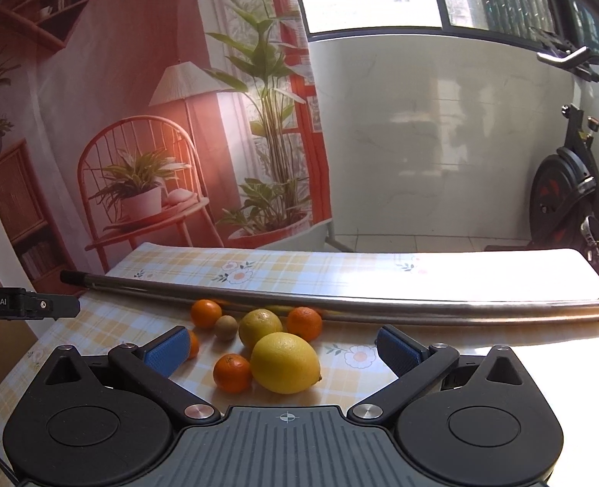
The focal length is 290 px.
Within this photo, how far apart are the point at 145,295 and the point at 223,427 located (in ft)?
1.335

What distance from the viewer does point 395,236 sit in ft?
4.594

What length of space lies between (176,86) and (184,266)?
62.2 cm

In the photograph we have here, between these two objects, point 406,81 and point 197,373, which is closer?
point 197,373

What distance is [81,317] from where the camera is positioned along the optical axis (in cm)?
37.1

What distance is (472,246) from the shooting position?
1.221 m

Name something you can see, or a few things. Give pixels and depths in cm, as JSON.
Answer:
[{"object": "small brown fruit", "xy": [225, 327], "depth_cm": 30.2}, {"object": "long steel pole", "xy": [336, 299], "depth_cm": 30.3}, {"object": "table", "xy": [106, 326], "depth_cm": 34.9}]

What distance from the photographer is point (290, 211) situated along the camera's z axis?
110.9 centimetres

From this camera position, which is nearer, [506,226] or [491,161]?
[491,161]

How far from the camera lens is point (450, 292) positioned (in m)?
0.321

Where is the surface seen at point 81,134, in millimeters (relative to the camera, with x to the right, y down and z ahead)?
(-656, -348, 635)

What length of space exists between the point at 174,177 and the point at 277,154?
0.374 m

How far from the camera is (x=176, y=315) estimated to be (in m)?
0.358

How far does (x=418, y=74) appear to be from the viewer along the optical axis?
100.2cm

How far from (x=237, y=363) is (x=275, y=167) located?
874mm

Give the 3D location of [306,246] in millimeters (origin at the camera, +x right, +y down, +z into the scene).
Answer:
(28, 13, 1212)

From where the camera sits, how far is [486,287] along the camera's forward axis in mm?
316

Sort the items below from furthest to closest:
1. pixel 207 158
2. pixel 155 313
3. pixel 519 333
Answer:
pixel 207 158
pixel 155 313
pixel 519 333
